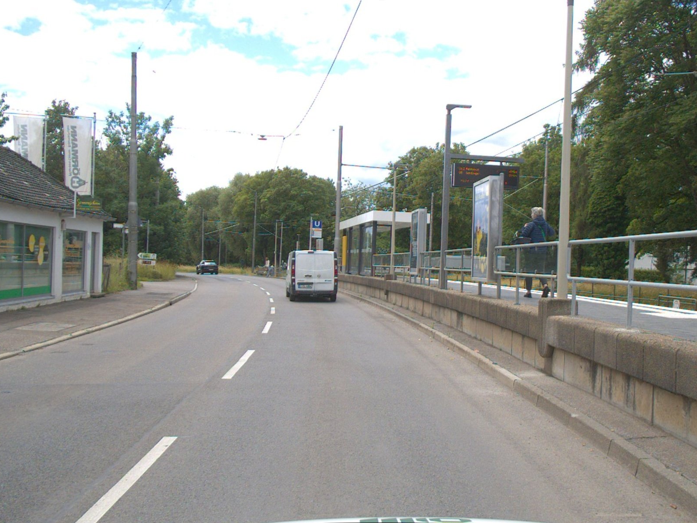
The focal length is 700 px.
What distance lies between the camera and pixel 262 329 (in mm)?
16487

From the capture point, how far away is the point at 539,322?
9.24 meters

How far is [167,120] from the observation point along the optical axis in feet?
180

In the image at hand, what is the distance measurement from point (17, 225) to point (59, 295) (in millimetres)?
3730

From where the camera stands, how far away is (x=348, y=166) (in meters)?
43.8

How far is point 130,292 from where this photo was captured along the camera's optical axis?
30625 mm

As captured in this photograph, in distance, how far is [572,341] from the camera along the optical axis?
8.00 m

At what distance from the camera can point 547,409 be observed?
743 centimetres

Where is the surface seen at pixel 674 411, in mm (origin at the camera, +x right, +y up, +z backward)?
(2708, -1189, -5744)

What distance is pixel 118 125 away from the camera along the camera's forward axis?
54.3 meters

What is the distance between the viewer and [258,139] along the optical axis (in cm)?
4297

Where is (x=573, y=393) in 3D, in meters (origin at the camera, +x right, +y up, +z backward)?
(2.45, -1.37, -7.59)

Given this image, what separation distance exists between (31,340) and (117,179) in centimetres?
4306

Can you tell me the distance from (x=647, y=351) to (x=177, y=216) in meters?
54.0

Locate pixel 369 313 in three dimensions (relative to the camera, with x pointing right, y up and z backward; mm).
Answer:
(657, -1552, -22023)

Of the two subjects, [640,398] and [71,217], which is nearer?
[640,398]

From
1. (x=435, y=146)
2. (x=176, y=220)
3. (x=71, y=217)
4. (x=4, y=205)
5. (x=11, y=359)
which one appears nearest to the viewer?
(x=11, y=359)

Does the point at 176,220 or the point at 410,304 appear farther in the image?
the point at 176,220

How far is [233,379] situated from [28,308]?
1145 cm

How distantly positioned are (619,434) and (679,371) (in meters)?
0.73

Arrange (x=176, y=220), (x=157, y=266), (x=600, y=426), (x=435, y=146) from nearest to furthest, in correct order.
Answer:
(x=600, y=426)
(x=157, y=266)
(x=176, y=220)
(x=435, y=146)

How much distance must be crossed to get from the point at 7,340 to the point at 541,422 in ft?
32.9

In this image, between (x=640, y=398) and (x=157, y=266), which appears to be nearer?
(x=640, y=398)
